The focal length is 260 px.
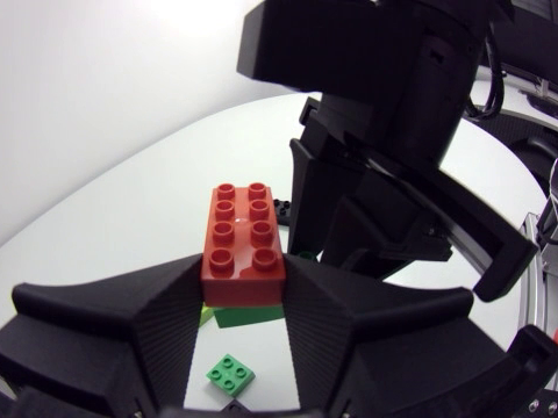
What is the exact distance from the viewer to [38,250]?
1.183 feet

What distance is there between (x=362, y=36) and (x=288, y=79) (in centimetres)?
2.7

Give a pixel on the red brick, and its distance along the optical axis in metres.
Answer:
(244, 232), 0.113 metres

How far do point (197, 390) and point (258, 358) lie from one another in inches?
2.76

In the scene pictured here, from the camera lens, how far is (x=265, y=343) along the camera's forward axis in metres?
0.245

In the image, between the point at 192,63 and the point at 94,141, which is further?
the point at 192,63

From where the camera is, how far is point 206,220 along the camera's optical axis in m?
0.403

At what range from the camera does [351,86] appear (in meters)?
0.070

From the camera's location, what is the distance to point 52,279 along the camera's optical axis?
30.7cm

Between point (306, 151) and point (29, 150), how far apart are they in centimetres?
64.3

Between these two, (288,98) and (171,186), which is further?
(288,98)

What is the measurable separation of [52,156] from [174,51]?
45.5cm

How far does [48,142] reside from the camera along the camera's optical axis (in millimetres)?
428

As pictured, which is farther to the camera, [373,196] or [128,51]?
[128,51]

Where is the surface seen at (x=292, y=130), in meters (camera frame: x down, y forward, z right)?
(-0.191, 0.629, 0.036)

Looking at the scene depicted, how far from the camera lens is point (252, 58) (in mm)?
63

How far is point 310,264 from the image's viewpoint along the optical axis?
3.51 inches

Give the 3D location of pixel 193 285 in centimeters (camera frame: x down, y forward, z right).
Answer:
(2.6, 8.4, -2.8)
